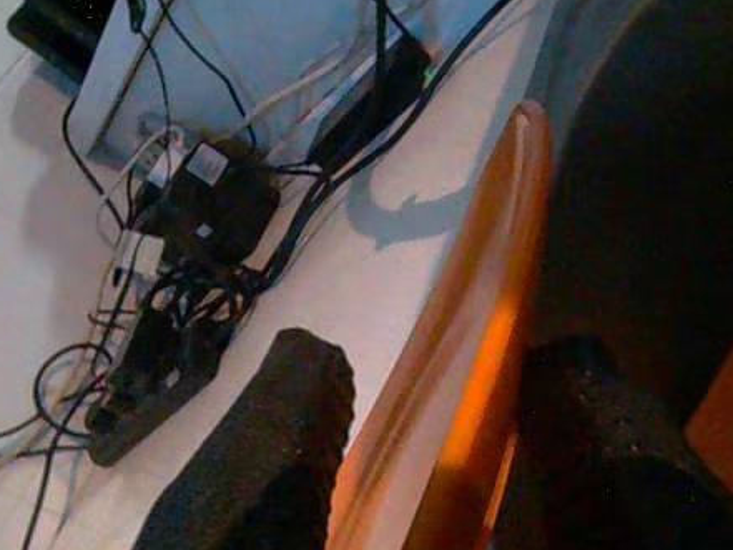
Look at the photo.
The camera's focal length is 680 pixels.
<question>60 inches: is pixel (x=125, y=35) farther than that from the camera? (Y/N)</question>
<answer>N</answer>
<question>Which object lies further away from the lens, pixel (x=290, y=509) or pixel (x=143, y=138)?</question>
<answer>Between pixel (x=290, y=509) and pixel (x=143, y=138), the more distant from the lens is pixel (x=143, y=138).</answer>
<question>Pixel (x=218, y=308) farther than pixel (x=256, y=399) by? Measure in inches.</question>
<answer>Depth-wise, pixel (x=218, y=308) exceeds pixel (x=256, y=399) by 21.9 inches.</answer>
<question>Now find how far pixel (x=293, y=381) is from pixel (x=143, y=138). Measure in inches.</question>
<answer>Pixel (x=143, y=138) and pixel (x=293, y=381) are 31.1 inches apart.</answer>
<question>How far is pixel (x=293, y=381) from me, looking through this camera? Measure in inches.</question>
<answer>The distance between the lens and pixel (x=293, y=381) is 3.3 inches.</answer>
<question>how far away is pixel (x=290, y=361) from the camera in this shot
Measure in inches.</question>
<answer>The depth at pixel (x=290, y=361) is 3.6 inches.</answer>
